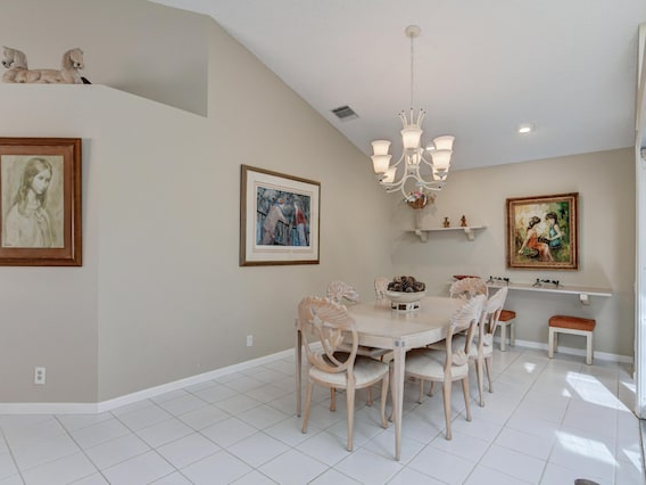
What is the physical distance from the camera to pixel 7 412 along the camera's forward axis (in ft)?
8.75

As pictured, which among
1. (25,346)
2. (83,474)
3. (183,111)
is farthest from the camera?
(183,111)

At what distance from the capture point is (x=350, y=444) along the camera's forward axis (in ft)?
7.65

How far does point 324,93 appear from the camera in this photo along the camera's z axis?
4346 millimetres

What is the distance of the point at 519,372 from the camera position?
3.88 metres

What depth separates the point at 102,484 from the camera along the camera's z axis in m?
1.93

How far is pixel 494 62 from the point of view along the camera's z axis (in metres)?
3.39

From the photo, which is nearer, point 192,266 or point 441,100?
point 192,266

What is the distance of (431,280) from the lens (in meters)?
5.75

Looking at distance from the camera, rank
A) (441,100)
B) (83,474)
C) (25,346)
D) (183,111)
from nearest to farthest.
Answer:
(83,474)
(25,346)
(183,111)
(441,100)

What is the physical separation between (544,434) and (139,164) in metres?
3.71

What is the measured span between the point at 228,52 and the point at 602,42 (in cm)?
331

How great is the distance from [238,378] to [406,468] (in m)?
1.94

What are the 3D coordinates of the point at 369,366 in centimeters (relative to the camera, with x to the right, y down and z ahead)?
(32, 87, 258)

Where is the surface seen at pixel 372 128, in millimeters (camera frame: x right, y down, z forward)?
(651, -1520, 4822)

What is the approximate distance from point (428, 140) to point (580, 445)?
3.56 meters

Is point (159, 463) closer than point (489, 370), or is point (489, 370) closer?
point (159, 463)

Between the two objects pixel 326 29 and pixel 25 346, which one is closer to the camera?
pixel 25 346

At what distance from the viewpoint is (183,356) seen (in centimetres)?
332

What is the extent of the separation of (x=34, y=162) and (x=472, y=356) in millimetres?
3734

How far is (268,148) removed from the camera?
4.11 meters

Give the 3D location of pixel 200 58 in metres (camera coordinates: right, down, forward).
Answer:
(-1.19, -1.79, 3.48)

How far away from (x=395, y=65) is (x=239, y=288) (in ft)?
9.11
